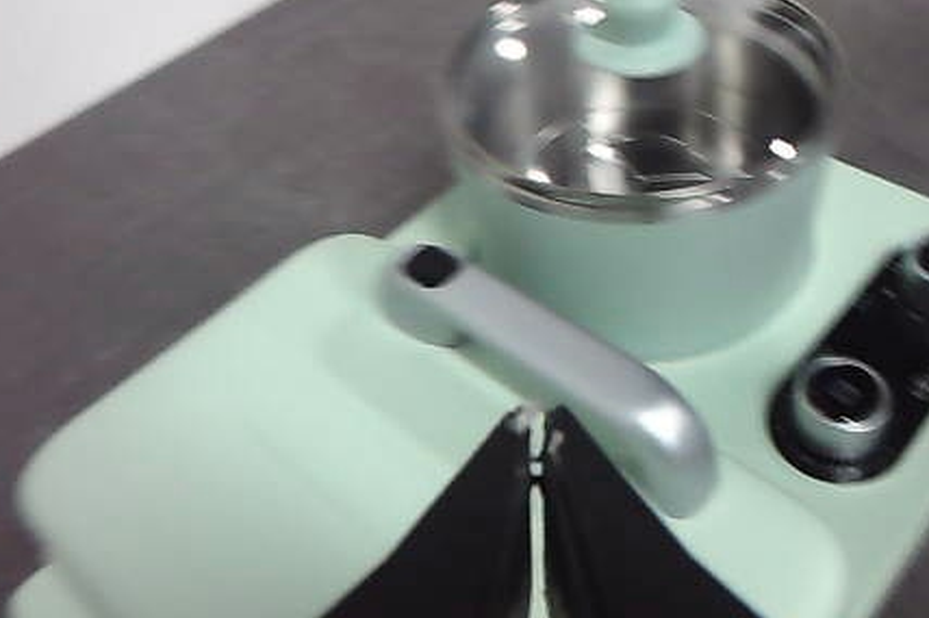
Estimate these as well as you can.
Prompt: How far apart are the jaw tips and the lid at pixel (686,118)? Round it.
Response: 32 cm in a straight line.

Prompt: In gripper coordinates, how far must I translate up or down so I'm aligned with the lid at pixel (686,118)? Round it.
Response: You'd move 4 cm down.

